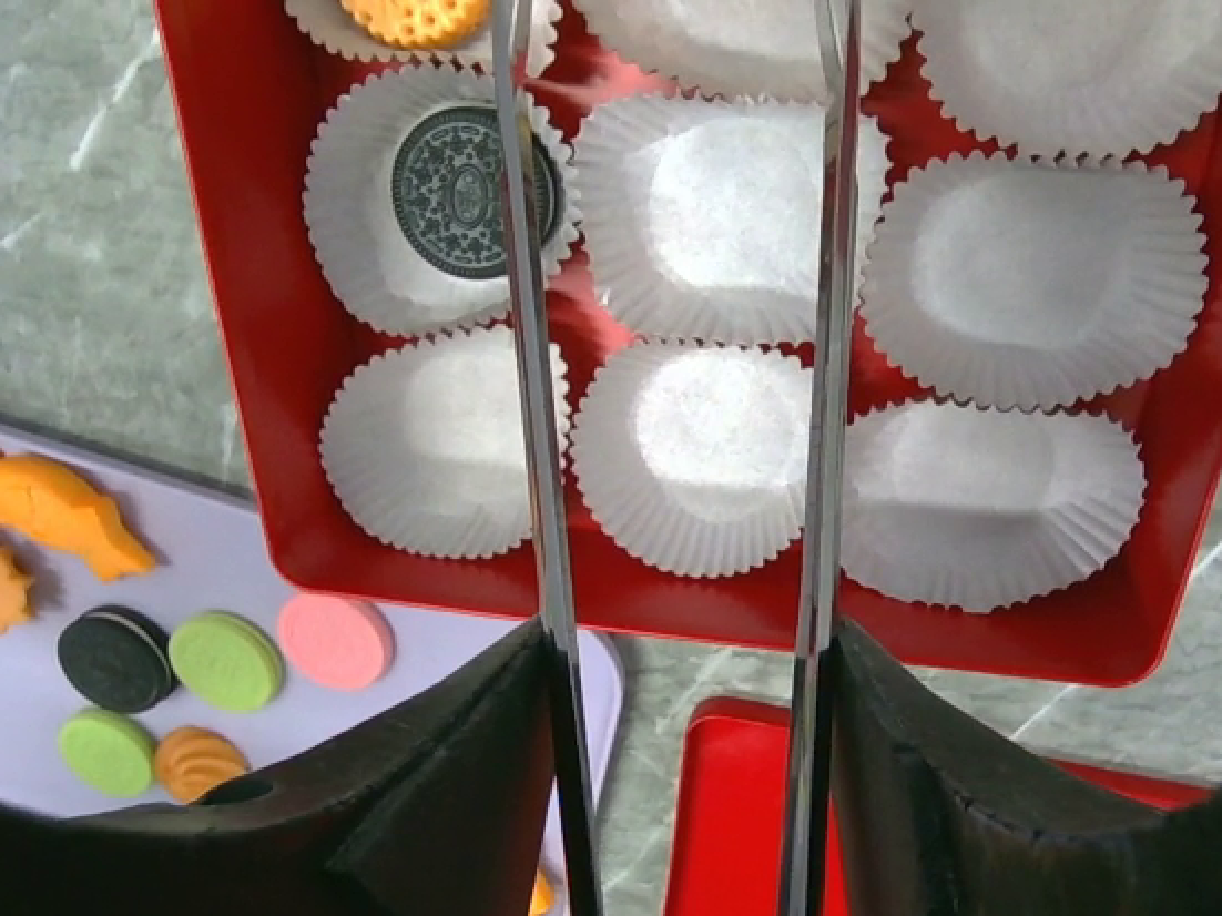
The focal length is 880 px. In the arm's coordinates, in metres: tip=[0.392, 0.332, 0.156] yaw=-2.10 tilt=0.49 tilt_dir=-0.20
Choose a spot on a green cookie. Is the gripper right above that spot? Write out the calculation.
Green cookie: pixel (225, 659)
Where the gripper would land: (778, 427)
Offset right in the picture ≈ -0.218 m
Offset up in the picture ≈ -0.107 m
Picture right, in the arm's axes = (cos(yaw), sin(yaw)) = (cos(-2.10), sin(-2.10)) = (-0.505, -0.863)
Picture up, in the arm's axes = (-sin(yaw), cos(yaw)) = (0.863, -0.505)
Move = offset right · picture right + offset up · picture up = -0.218 · (-0.505, -0.863) + (-0.107) · (0.863, -0.505) = (0.018, 0.242) m
Goal = tip + move = (0.392, 0.332) + (0.018, 0.242) = (0.410, 0.574) m
Distance to move = √(0.018² + 0.242²) = 0.243 m
Lined up (within 0.02 m)? 0.243 ≥ 0.02, so no
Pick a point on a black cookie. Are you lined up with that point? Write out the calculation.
Black cookie: pixel (111, 653)
Where the gripper would land: (778, 427)
Offset right in the picture ≈ -0.265 m
Offset up in the picture ≈ -0.105 m
Picture right, in the arm's axes = (cos(yaw), sin(yaw)) = (cos(-2.10), sin(-2.10)) = (-0.505, -0.863)
Picture up, in the arm's axes = (-sin(yaw), cos(yaw)) = (0.863, -0.505)
Move = offset right · picture right + offset up · picture up = -0.265 · (-0.505, -0.863) + (-0.105) · (0.863, -0.505) = (0.043, 0.282) m
Goal = tip + move = (0.392, 0.332) + (0.043, 0.282) = (0.435, 0.614) m
Distance to move = √(0.043² + 0.282²) = 0.285 m
Lined up (within 0.02 m)? 0.285 ≥ 0.02, so no
